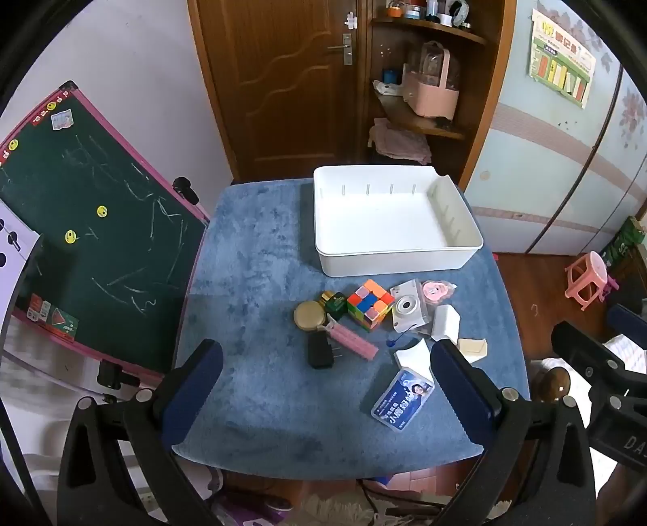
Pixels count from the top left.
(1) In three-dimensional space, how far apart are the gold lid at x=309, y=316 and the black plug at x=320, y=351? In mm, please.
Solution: Roughly 64 mm.
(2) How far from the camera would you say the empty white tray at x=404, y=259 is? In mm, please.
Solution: Somewhere near 412 mm.
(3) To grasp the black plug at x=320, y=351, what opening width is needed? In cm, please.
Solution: Best guess: 3.9 cm.
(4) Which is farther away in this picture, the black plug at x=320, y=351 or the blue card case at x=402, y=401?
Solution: Probably the black plug.
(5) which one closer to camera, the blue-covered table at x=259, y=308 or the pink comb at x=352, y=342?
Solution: It's the pink comb.
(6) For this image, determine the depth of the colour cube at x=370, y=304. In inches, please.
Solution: Roughly 14.7 in from the viewpoint.
